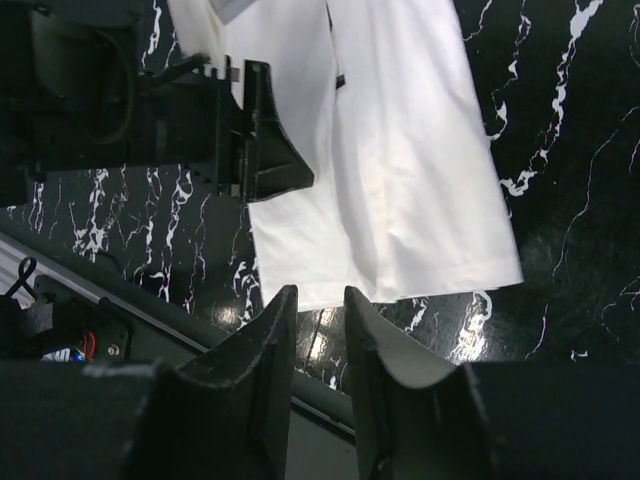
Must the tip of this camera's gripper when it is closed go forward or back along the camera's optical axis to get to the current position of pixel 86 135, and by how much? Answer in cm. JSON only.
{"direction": "forward", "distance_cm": 7.5}

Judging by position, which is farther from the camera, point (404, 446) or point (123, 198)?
point (123, 198)

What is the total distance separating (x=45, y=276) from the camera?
1.821 feet

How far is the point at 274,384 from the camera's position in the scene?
9.6 cm

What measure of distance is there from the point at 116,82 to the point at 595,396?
0.775 feet

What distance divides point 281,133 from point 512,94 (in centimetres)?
18.3

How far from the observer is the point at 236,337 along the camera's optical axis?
96 millimetres

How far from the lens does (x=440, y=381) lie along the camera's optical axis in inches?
1.65

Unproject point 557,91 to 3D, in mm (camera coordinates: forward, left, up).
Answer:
(291, -176, 115)

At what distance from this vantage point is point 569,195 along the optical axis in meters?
0.292

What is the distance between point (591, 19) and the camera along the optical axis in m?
0.280

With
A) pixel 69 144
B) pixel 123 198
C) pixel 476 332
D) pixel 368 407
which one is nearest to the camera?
pixel 368 407

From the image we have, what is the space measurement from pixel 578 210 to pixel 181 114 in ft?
0.961

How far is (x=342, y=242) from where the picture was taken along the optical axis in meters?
0.366

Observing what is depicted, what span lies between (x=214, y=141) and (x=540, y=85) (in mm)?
247

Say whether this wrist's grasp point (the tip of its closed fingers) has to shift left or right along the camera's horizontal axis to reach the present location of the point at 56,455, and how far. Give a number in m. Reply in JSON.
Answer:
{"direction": "left", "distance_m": 0.019}

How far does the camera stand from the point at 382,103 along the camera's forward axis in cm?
34.3

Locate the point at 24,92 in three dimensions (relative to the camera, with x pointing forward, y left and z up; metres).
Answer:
(0.188, 0.145, 0.074)

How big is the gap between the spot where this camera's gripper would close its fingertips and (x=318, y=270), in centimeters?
22.5

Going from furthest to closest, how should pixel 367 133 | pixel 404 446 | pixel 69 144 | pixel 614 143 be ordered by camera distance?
1. pixel 367 133
2. pixel 614 143
3. pixel 69 144
4. pixel 404 446

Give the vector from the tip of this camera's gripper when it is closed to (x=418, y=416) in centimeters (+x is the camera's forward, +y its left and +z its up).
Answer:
(-9.9, -1.4, -0.3)

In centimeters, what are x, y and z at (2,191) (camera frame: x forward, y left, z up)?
(20.6, 17.1, 2.8)

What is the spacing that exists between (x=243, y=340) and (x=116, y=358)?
0.492 meters

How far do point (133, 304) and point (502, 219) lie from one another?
17.13 inches

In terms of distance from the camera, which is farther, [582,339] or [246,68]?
[582,339]

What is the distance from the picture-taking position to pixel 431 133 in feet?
1.074

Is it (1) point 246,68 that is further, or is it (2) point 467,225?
(2) point 467,225
